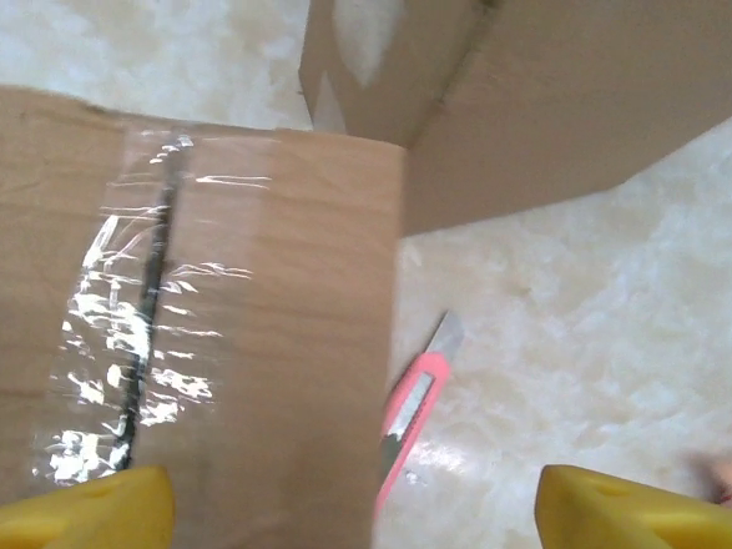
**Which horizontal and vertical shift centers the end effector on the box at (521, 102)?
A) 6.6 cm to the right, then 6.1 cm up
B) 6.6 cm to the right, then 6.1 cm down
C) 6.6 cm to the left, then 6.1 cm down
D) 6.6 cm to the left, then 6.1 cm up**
A

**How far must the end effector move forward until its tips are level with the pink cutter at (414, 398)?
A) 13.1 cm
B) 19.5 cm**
B

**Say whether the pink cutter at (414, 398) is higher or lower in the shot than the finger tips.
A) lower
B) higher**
B

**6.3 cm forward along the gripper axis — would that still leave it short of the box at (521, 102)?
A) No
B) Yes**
B

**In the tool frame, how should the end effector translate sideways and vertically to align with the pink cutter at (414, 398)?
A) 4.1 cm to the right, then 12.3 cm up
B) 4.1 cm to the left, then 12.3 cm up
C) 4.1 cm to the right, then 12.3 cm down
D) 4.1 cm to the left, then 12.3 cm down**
C

